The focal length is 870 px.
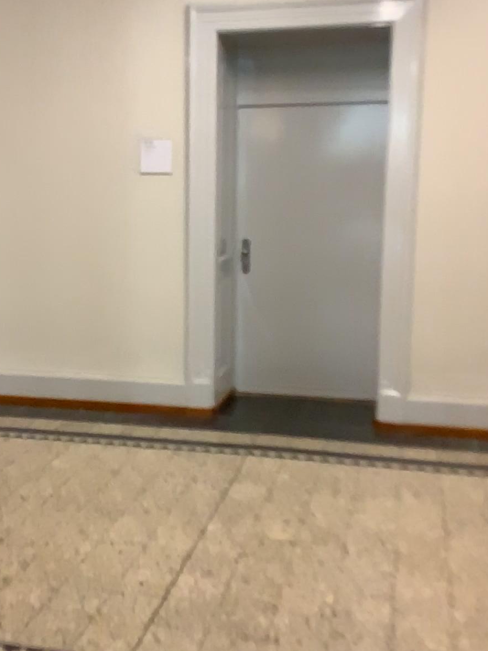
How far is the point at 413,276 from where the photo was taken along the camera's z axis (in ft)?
16.6

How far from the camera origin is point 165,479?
443 centimetres

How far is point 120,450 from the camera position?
491 centimetres

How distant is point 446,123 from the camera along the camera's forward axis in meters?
4.94

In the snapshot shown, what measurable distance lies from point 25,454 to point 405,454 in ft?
6.87

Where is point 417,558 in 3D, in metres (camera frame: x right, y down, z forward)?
(0.70, 0.93, 3.60)

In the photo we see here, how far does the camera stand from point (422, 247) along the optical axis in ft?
16.6

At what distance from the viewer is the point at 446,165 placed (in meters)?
4.98

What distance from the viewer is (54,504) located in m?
4.04

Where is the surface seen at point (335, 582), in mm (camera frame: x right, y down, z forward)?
(342, 971, 3367)

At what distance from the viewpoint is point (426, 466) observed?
4.71 m

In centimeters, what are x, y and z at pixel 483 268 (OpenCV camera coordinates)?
(135, -32, 502)

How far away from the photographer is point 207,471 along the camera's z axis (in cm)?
458

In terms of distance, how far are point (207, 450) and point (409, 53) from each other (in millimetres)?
2505
